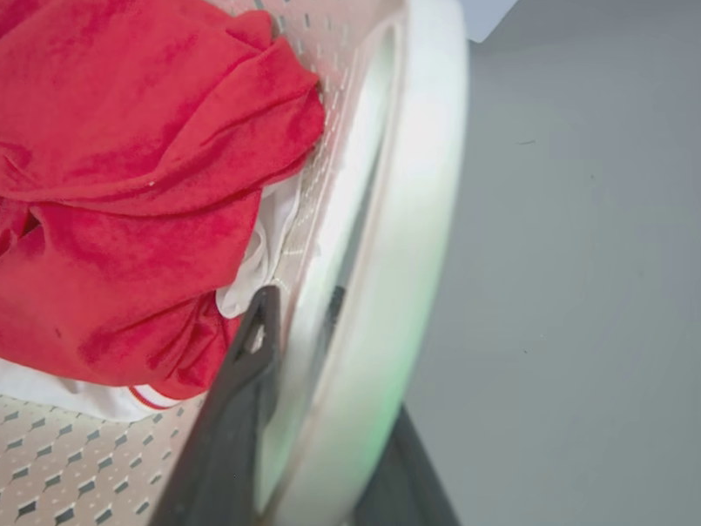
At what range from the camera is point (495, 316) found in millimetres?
432

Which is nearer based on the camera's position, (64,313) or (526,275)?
(64,313)

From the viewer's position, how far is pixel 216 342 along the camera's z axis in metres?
0.189

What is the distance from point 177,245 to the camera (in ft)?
0.584

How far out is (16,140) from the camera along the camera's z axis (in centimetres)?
16.7

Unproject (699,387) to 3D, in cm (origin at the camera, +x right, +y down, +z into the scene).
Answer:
(33.9, 12.2, 44.7)

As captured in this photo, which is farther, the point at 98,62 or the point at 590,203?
the point at 590,203

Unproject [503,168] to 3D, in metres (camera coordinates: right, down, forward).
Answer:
(0.148, -0.093, 0.444)

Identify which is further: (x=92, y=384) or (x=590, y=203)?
(x=590, y=203)

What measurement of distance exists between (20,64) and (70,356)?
5.09 inches

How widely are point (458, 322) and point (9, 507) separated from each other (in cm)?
37.0

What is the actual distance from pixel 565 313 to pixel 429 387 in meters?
0.150

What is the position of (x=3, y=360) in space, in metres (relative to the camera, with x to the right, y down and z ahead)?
(-0.164, 0.046, 0.180)

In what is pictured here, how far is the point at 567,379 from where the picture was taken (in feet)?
1.424

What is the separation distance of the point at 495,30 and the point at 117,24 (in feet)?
1.265

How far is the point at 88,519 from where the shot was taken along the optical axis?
5.81 inches

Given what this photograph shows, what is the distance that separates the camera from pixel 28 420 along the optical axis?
176 mm

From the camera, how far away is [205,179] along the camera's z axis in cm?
17.9

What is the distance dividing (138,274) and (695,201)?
525 millimetres

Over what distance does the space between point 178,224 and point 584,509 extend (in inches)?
18.07

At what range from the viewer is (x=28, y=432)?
171mm
